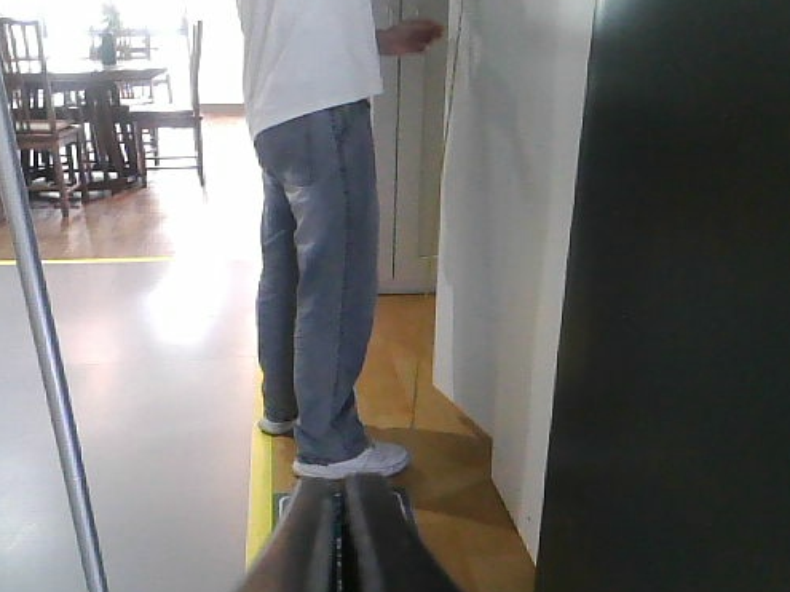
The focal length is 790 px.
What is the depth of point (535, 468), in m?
1.548
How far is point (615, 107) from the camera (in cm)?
101.9
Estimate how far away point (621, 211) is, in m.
1.010
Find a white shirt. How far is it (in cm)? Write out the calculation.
Location: (307, 23)
Edge pixels: (245, 55), (375, 41)
Apparent span = sqrt((375 - 245)^2 + (55 - 41)^2) = 131 px
Real span: about 25.1 cm
Distance = focal length * real span / apparent span = 790 * 25.1 / 131 = 151.4 cm
